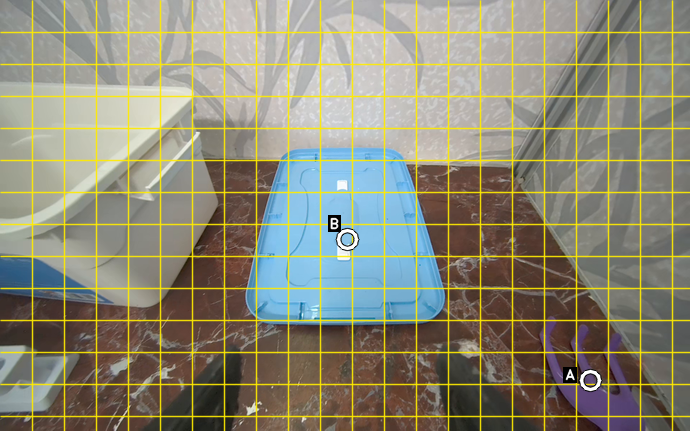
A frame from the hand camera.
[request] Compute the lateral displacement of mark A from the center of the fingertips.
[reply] Right: 261 mm
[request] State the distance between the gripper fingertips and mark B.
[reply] About 273 mm
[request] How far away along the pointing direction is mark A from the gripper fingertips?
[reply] About 86 mm
